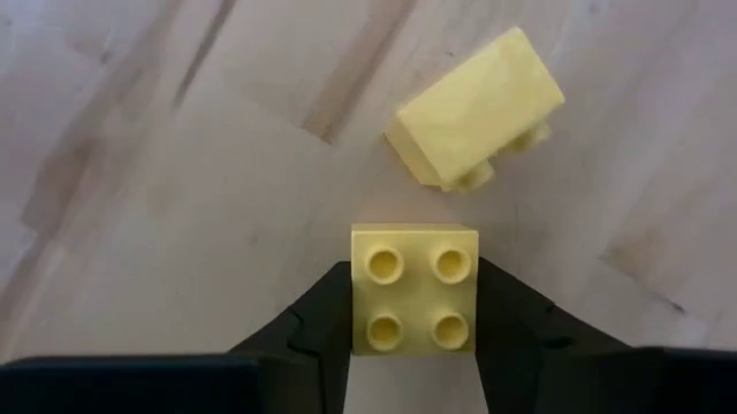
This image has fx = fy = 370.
- depth reading for the spot at (325,395) (centimeters): 7
- the pale yellow block located at (413,301) camera depth (centimeters): 9
- the spot at (433,268) camera distance (centimeters): 8
- nearer of the spot at (624,246) and the spot at (463,315): spot at (463,315)
